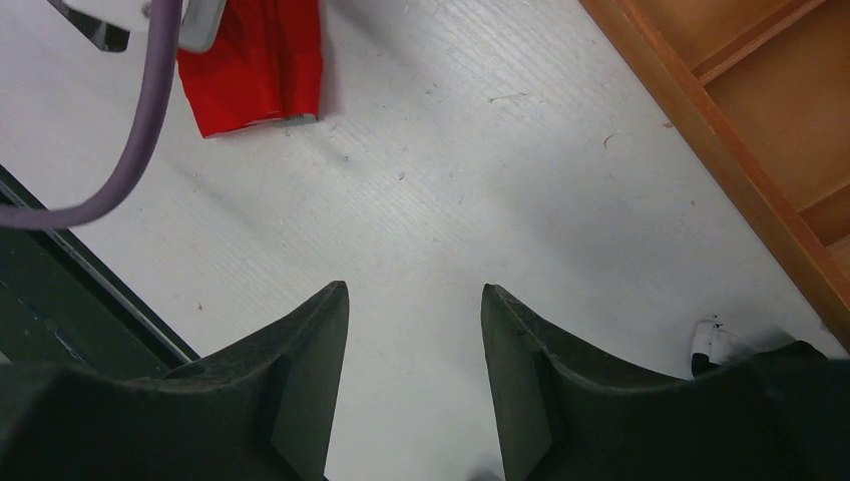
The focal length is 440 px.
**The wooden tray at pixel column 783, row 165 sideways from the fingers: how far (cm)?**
17.9 cm right

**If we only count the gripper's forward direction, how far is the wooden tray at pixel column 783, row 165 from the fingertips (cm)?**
7.9 cm

